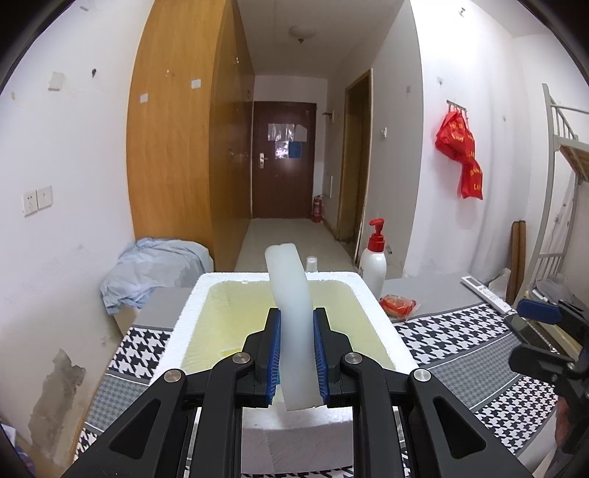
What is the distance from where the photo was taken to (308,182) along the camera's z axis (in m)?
3.737

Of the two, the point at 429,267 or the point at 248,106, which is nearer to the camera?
the point at 429,267

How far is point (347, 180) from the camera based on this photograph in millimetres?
2666

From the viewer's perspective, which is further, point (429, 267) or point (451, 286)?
point (429, 267)

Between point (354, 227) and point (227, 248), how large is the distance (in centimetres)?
172.7

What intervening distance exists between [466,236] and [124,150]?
2.508 meters

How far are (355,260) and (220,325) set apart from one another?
7.255 feet

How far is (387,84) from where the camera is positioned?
1.354 m

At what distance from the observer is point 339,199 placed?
2877mm

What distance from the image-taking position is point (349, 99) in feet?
7.241

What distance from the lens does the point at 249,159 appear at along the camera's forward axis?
11.018 ft

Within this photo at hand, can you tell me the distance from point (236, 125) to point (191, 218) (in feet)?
4.201

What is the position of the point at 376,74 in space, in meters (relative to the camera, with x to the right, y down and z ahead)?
(0.729, -1.667, 1.482)

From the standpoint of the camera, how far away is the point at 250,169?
3555 millimetres

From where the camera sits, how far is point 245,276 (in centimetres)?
24.3

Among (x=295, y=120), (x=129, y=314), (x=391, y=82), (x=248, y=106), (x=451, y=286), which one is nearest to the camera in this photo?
(x=451, y=286)

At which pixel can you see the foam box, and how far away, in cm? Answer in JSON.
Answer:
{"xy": [379, 324], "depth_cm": 17.5}

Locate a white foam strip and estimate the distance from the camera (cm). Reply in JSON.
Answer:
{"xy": [293, 316], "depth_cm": 11.8}

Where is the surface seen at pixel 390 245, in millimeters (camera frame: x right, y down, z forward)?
(723, -80, 1641)
